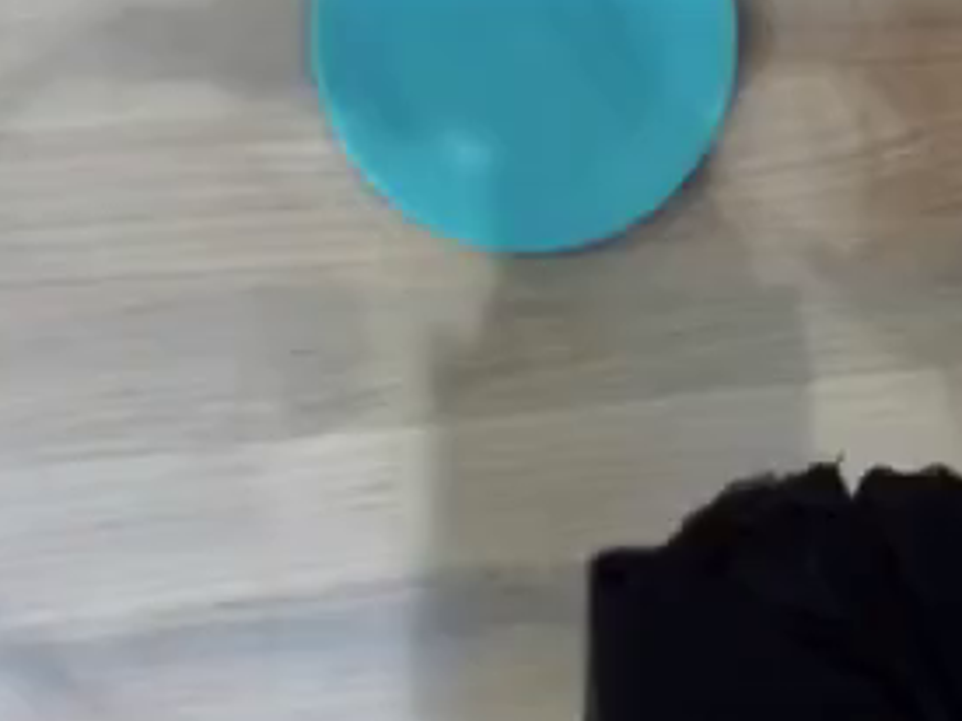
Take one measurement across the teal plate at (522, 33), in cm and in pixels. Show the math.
Actual span ≈ 11.5 cm
Edges: (313, 33), (736, 33)
Span in pixels = 736 - 313 = 423 px
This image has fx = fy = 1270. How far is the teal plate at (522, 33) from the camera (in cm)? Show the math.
Distance from the camera = focal length * actual span / span in pixels = 1270 * 11.5 / 423 = 34.5 cm
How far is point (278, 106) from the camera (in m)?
0.348
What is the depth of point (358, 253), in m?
0.358
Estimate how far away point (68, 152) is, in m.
0.344
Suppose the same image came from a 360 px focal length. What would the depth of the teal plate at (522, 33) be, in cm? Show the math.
Distance from the camera = focal length * actual span / span in pixels = 360 * 11.5 / 423 = 9.8 cm
